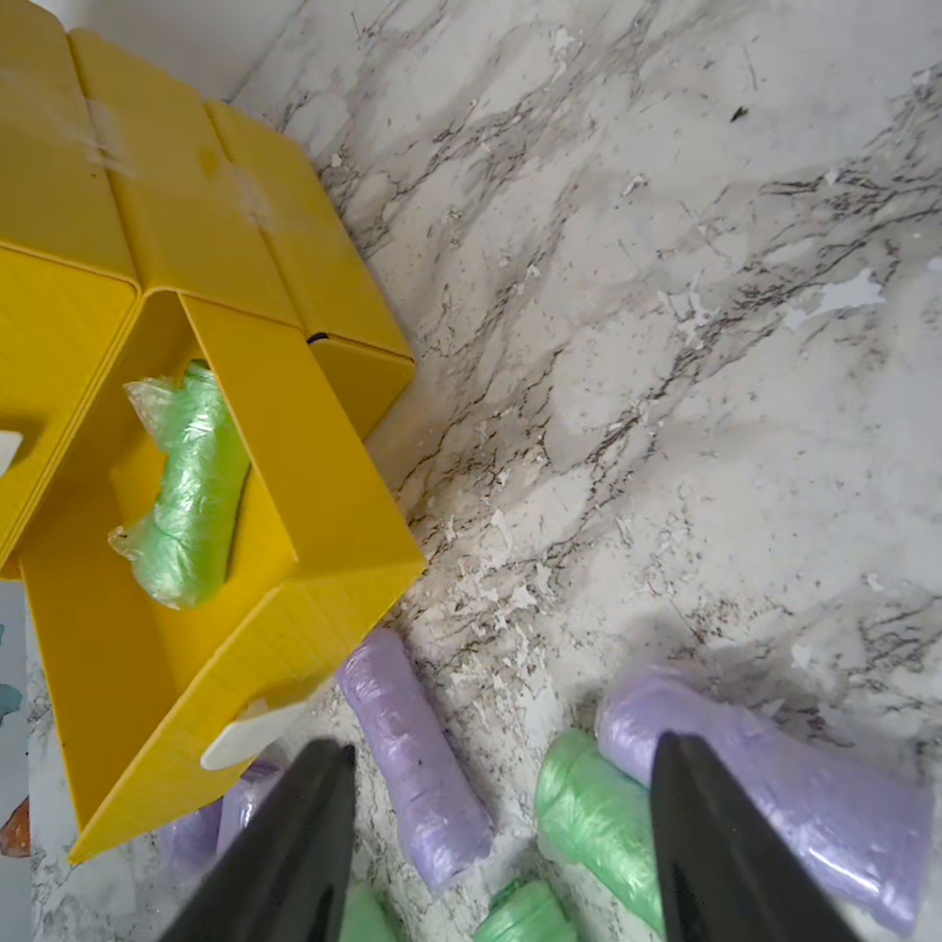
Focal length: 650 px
Query: In this wrist-cam shot, is the green roll at pixel (179, 543) on the left or the right side of the fingers?
Result: Left.
Query: Determine if the end effector, advanced 0.1 m along its pointing direction, would still be short of the green roll at pixel (179, 543).
Result: Yes.
